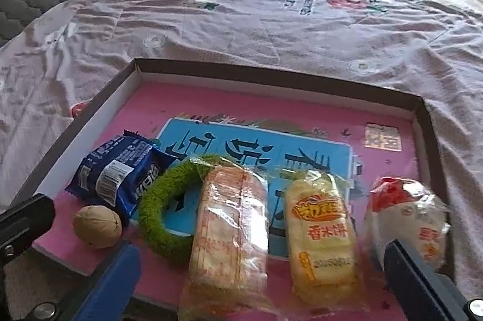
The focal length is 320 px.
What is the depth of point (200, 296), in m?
0.133
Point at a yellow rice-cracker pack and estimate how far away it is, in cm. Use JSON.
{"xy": [322, 237], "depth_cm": 17.2}
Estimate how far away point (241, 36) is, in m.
0.390
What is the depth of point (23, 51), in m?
0.407
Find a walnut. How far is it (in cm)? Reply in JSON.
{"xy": [98, 227], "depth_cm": 17.7}
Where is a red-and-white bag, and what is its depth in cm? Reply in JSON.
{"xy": [409, 224], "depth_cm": 15.3}
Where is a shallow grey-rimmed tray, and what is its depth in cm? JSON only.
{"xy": [427, 134], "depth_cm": 24.3}
